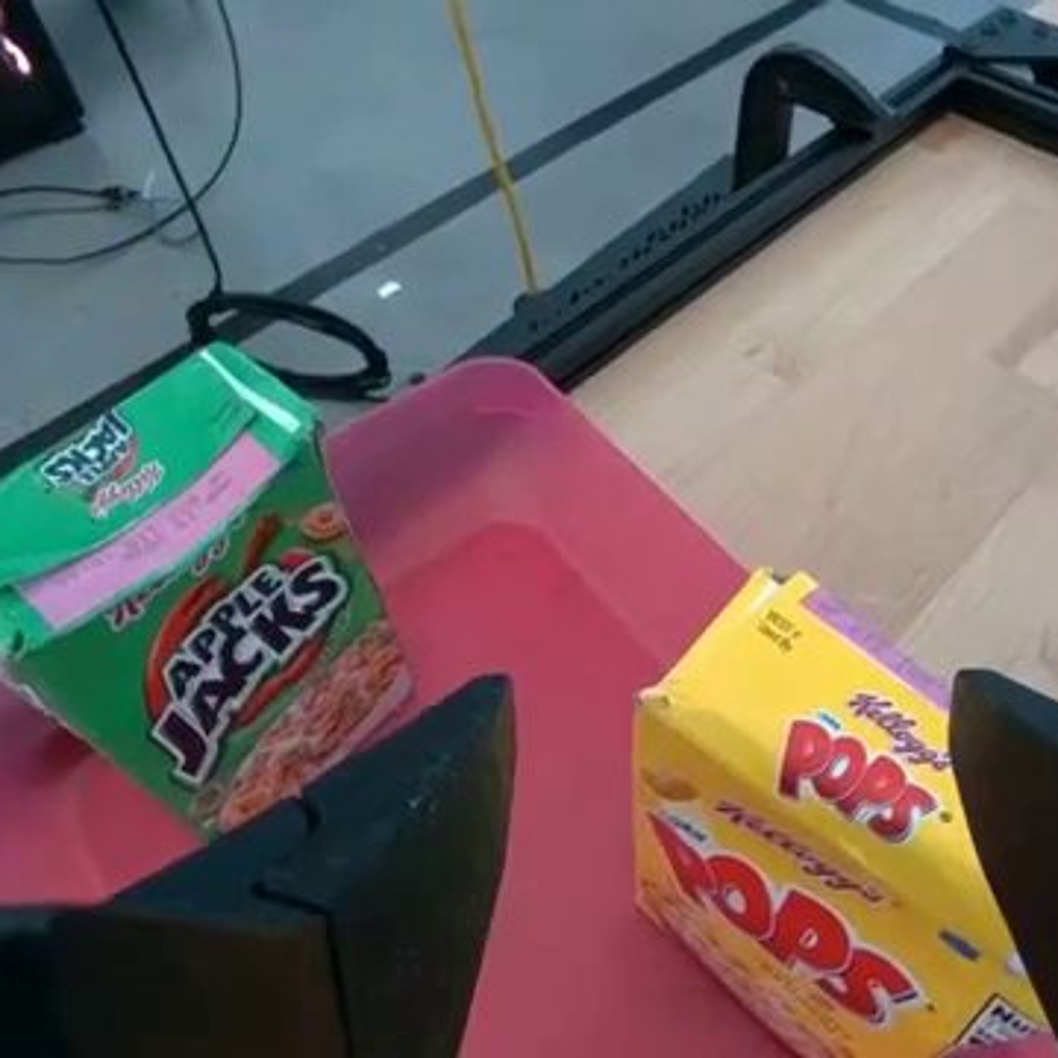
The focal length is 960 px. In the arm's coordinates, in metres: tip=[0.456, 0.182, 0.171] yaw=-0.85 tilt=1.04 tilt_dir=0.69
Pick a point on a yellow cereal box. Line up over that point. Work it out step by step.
Yellow cereal box: pixel (812, 877)
Spot straight below the gripper: (657, 1043)
Offset right in the picture ≈ 0.024 m
Offset up in the picture ≈ 0.007 m
Picture right, in the arm's axes = (cos(yaw), sin(yaw)) = (cos(-0.85), sin(-0.85)) = (0.660, -0.751)
Picture up, in the arm's axes = (-sin(yaw), cos(yaw)) = (0.751, 0.660)
Move = offset right × picture right + offset up × picture up = 0.024 × (0.660, -0.751) + 0.007 × (0.751, 0.660) = (0.021, -0.013) m
Goal = tip + move = (0.456, 0.182) + (0.021, -0.013) = (0.477, 0.169) m
Length of the move = √(0.021² + (-0.013)²) = 0.025 m
Lined up before moving (within 0.02 m)? 0.025 ≥ 0.02, so no
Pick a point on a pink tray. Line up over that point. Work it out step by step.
Pink tray: pixel (556, 583)
Spot straight below the gripper: (657, 1043)
Offset right in the picture ≈ -0.032 m
Offset up in the picture ≈ 0.138 m
Picture right, in the arm's axes = (cos(yaw), sin(yaw)) = (cos(-0.85), sin(-0.85)) = (0.660, -0.751)
Picture up, in the arm's axes = (-sin(yaw), cos(yaw)) = (0.751, 0.660)
Move = offset right × picture right + offset up × picture up = -0.032 × (0.660, -0.751) + 0.138 × (0.751, 0.660) = (0.083, 0.115) m
Goal = tip + move = (0.456, 0.182) + (0.083, 0.115) = (0.539, 0.297) m
Length of the move = √(0.083² + 0.115²) = 0.142 m
Lined up before moving (within 0.02 m)? 0.142 ≥ 0.02, so no
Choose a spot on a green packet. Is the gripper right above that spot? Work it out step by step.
Green packet: pixel (145, 577)
Spot straight below the gripper: (657, 1043)
Offset right in the picture ≈ -0.106 m
Offset up in the picture ≈ 0.058 m
Picture right, in the arm's axes = (cos(yaw), sin(yaw)) = (cos(-0.85), sin(-0.85)) = (0.660, -0.751)
Picture up, in the arm's axes = (-sin(yaw), cos(yaw)) = (0.751, 0.660)
Move = offset right × picture right + offset up × picture up = -0.106 × (0.660, -0.751) + 0.058 × (0.751, 0.660) = (-0.026, 0.118) m
Goal = tip + move = (0.456, 0.182) + (-0.026, 0.118) = (0.430, 0.300) m
Length of the move = √((-0.026)² + 0.118²) = 0.121 m
Lined up (within 0.02 m)? 0.121 ≥ 0.02, so no
